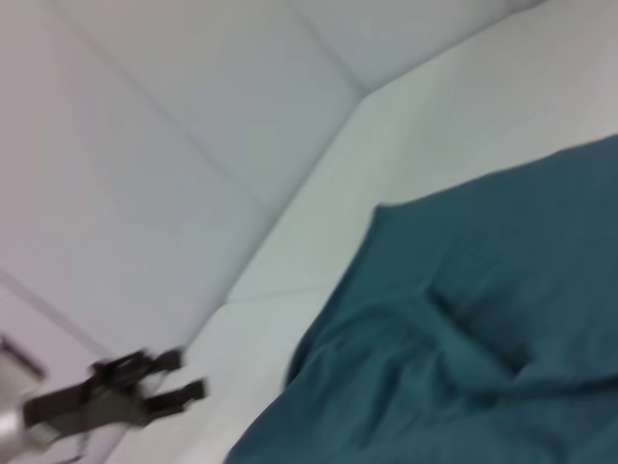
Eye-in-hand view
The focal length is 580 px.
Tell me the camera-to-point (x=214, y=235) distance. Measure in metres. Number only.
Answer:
1.051
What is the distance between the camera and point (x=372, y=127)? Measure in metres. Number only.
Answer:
1.118
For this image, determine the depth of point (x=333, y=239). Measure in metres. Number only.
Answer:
0.858
